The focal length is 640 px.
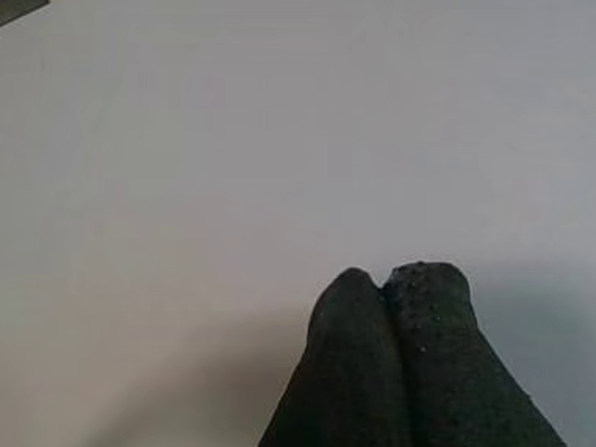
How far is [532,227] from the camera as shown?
119mm

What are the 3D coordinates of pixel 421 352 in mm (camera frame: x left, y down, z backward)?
(-14, 15, -71)

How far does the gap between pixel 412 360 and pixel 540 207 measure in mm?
64

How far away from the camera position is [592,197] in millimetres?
120

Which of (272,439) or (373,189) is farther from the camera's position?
(373,189)

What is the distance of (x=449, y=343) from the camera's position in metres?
0.072

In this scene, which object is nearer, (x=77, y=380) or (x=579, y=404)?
(x=579, y=404)

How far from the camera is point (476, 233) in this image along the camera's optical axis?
4.82 inches

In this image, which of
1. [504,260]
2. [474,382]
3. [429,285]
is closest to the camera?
[474,382]

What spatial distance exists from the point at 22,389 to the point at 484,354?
0.098 meters

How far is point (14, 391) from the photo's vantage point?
13.1 centimetres

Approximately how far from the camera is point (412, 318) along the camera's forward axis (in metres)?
0.078

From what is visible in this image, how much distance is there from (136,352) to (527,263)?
0.254ft

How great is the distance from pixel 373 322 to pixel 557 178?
0.226ft

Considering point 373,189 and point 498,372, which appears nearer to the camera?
point 498,372

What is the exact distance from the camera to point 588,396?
0.094 m

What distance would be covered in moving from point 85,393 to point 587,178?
0.107m

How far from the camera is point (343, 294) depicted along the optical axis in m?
0.086

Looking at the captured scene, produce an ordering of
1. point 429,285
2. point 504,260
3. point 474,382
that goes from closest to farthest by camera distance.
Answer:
point 474,382
point 429,285
point 504,260

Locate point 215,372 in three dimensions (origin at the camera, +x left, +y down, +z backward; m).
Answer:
(0.015, 0.028, -0.119)

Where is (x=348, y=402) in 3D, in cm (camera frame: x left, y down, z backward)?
(-0.5, 1.8, -6.4)

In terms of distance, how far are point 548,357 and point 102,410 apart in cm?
8.1

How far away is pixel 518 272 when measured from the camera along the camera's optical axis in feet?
0.371
